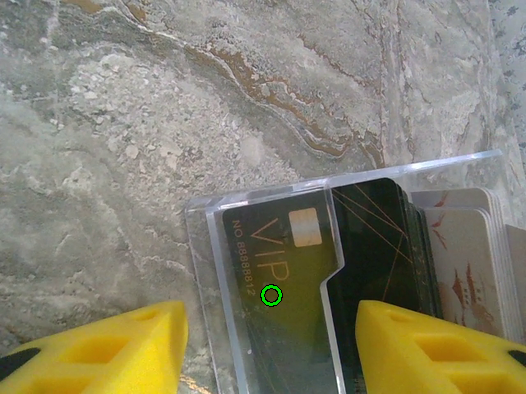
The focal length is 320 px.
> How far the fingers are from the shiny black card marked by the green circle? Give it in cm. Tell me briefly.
The fingertips are 0.7 centimetres from the shiny black card marked by the green circle.
